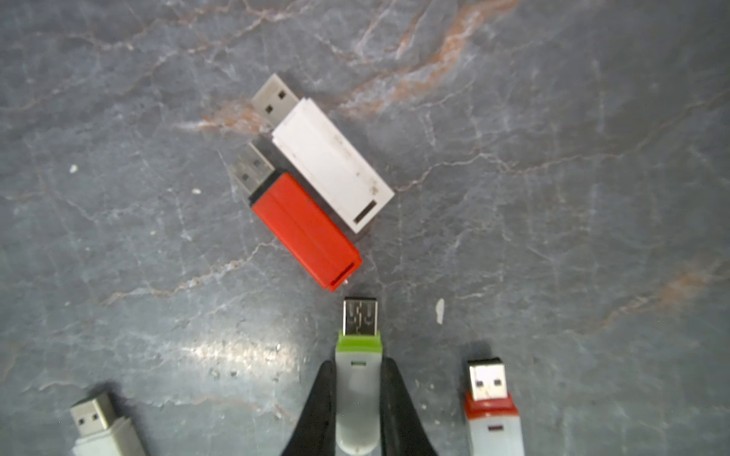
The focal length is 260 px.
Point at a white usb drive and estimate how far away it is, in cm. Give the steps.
Pixel: (308, 138)
Edge pixels: (262, 86), (375, 214)
Apparent size = sqrt((375 - 262)^2 + (214 - 86)^2) = 171 px
Actual size ≈ 5.4 cm
Distance = focal length * actual size / apparent size = 260 * 5.4 / 171 = 8.2 cm
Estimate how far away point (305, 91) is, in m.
0.088
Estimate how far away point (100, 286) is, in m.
0.098
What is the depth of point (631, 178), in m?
0.087
